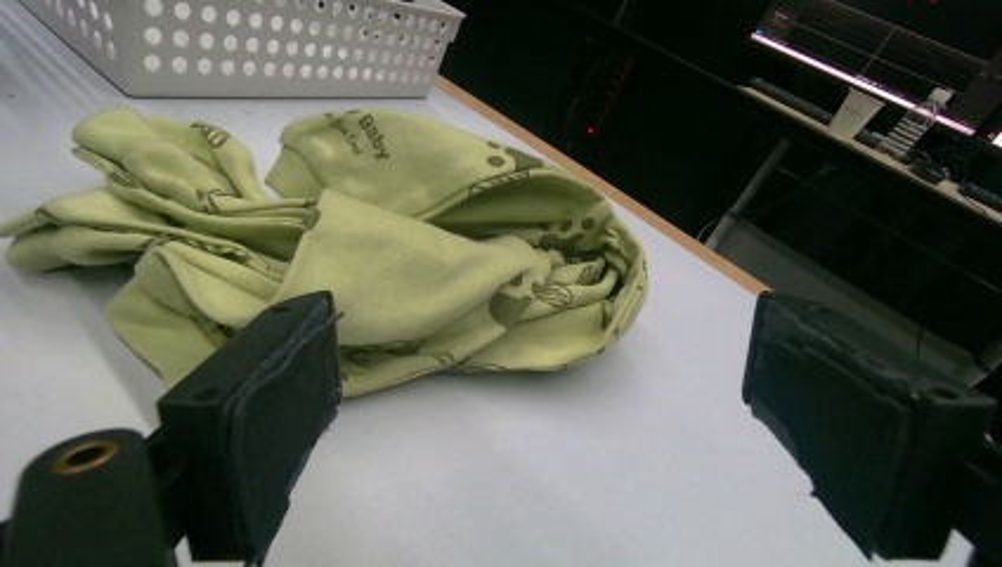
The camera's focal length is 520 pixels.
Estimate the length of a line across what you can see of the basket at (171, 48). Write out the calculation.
True size: about 27.3 cm
Opposite edges: (74, 48), (445, 48)
Apparent size = 445 - 74 = 371 px
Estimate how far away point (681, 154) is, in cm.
188.6
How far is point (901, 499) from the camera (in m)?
0.07
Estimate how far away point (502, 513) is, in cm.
17.9
